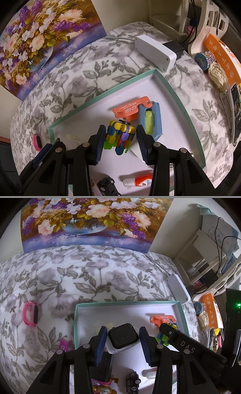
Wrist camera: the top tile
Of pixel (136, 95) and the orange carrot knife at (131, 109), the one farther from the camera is pixel (136, 95).
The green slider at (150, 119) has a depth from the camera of 0.137 m.
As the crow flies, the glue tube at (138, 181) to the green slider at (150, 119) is 0.117 m.
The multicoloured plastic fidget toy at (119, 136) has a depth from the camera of 0.110 m.
